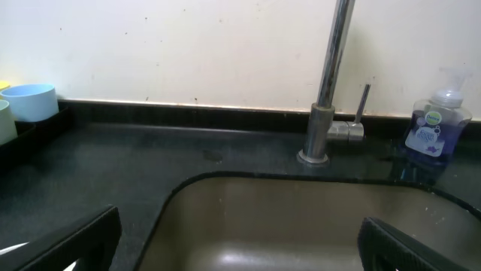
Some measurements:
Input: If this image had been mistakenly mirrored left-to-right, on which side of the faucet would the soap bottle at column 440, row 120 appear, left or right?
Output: left
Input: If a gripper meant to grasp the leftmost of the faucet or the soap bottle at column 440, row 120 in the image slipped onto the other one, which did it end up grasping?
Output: the soap bottle
